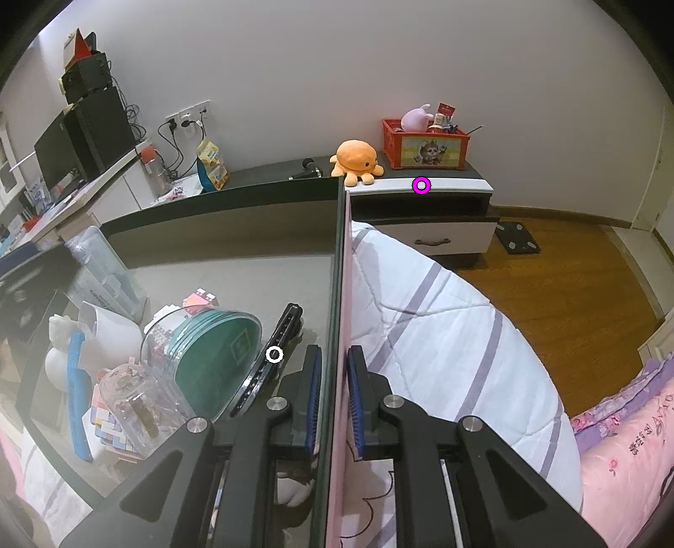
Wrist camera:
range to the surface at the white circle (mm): 135
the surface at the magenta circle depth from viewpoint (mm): 834
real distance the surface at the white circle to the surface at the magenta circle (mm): 877
